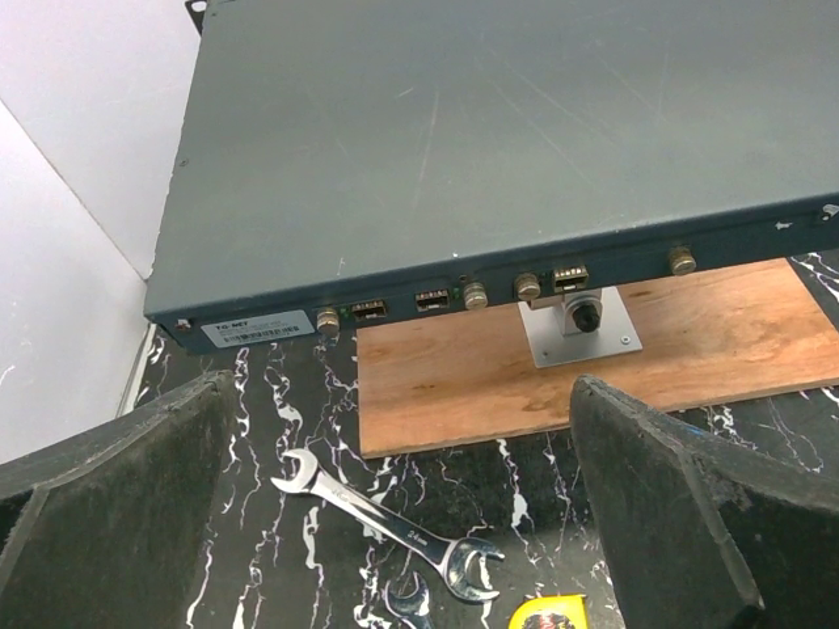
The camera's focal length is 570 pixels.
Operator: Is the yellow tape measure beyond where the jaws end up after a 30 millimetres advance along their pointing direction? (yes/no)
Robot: No.
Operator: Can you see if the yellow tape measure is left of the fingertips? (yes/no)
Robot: No.
